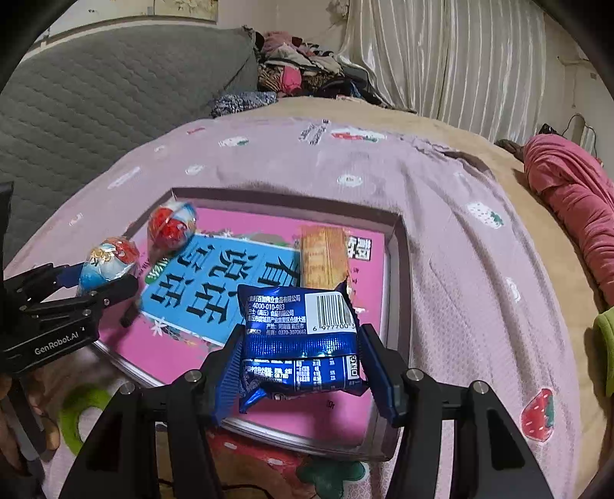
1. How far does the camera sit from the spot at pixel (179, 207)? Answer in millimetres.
It's roughly 218 millimetres from the lens.
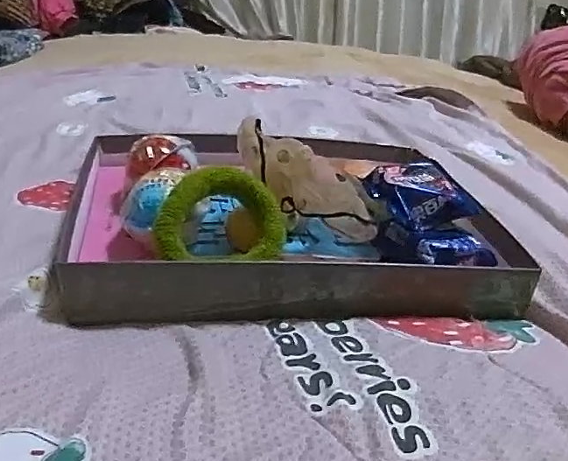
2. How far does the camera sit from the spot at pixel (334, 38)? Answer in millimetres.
It's roughly 2701 millimetres from the lens.
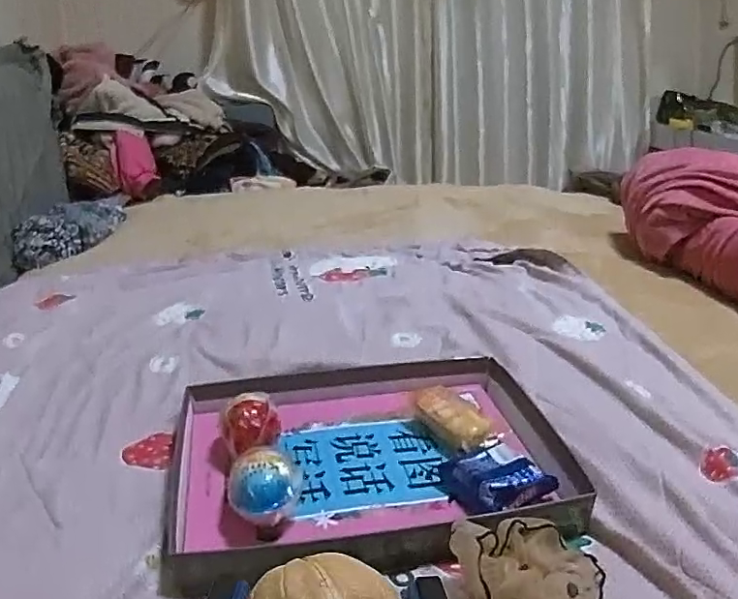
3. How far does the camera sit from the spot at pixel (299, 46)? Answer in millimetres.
It's roughly 2537 millimetres from the lens.
